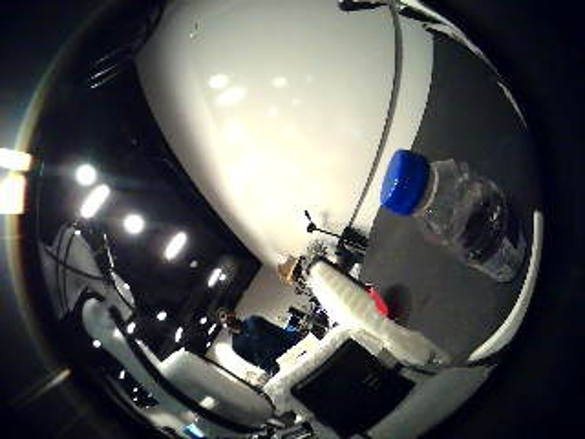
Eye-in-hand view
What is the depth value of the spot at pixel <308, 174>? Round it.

The spot at pixel <308, 174> sits about 1.1 m away.

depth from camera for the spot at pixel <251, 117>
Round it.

Approximately 0.8 m.

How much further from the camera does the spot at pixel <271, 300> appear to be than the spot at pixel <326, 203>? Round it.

The spot at pixel <271, 300> sits 4.5 m further back.

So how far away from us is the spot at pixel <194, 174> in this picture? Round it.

It's 2.2 m away.

